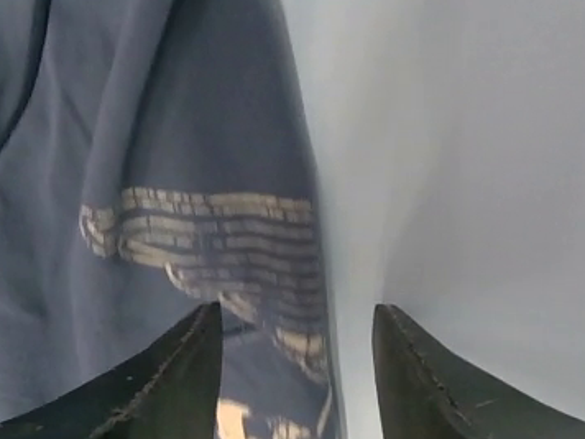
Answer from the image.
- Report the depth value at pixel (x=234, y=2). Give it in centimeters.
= 13.5
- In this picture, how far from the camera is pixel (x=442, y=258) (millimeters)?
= 138
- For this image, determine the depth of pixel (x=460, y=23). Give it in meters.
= 0.121
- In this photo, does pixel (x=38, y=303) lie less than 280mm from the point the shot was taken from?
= yes
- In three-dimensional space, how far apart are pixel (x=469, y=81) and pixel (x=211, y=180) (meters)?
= 0.060
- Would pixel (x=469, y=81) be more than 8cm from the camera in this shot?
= yes
